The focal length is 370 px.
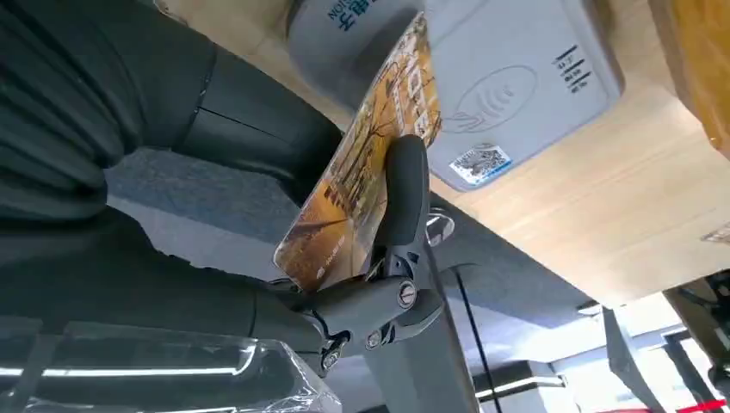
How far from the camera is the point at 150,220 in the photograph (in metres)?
1.41

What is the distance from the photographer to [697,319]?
1704 millimetres

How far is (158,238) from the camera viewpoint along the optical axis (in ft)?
4.95

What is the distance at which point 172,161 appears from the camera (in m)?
1.21

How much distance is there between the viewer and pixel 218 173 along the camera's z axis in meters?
1.29
